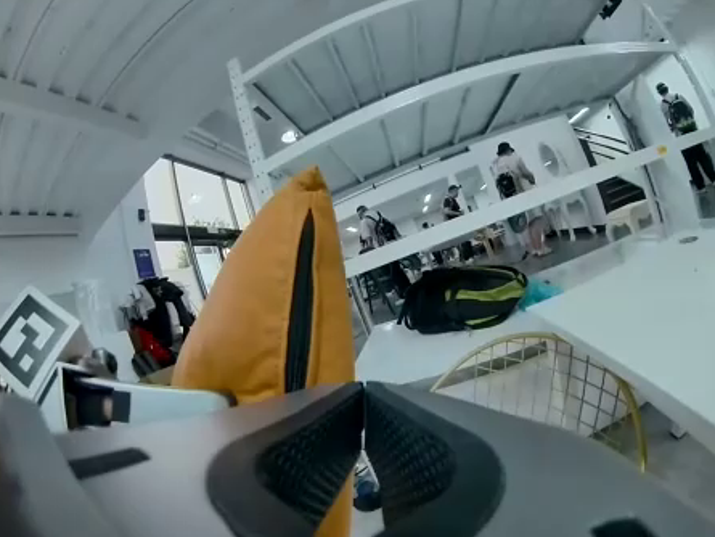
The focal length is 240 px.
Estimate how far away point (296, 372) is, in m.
0.140
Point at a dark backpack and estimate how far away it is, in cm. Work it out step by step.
Pixel: (447, 299)
Edges: (404, 302), (521, 297)
Apparent size = √((521 − 404)² + (302 − 297)²) = 117 px
True size ≈ 40.2 cm
Depth = focal length × true size / apparent size = 240 × 40.2 / 117 = 82.5 cm
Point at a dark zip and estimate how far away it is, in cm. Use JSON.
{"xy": [301, 309], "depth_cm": 15.1}
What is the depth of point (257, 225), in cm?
17.1
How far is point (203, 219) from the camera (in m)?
4.574
